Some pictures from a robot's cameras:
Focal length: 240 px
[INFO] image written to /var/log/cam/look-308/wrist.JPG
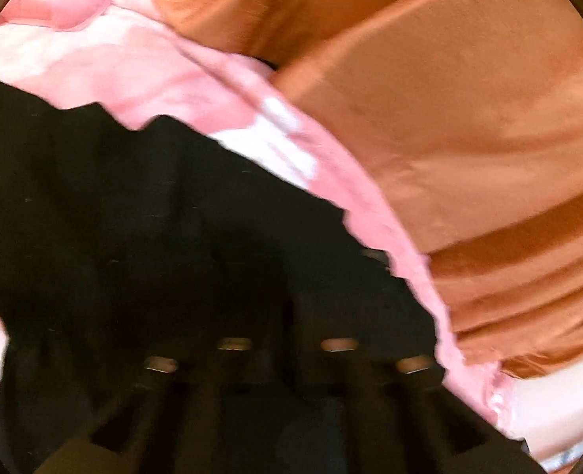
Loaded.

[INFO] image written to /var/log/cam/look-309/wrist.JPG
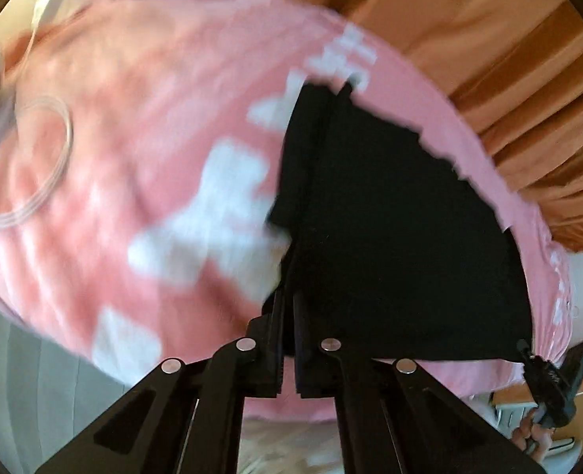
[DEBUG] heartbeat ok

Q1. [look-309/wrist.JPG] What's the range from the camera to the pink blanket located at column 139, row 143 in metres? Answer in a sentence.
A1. I'd estimate 0.133 meters.

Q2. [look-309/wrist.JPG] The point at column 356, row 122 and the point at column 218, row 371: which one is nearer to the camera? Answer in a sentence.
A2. The nearer one is the point at column 218, row 371.

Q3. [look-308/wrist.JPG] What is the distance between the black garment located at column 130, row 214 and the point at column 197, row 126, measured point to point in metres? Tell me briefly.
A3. Approximately 0.096 meters.

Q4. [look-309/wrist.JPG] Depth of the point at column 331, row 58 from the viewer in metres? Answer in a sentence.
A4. Its depth is about 0.283 meters.

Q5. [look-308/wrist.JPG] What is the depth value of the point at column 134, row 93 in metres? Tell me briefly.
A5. 0.124 meters from the camera.

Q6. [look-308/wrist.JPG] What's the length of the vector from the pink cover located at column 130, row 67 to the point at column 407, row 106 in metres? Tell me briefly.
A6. About 0.233 meters apart.

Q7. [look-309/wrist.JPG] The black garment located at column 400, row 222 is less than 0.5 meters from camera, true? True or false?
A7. true

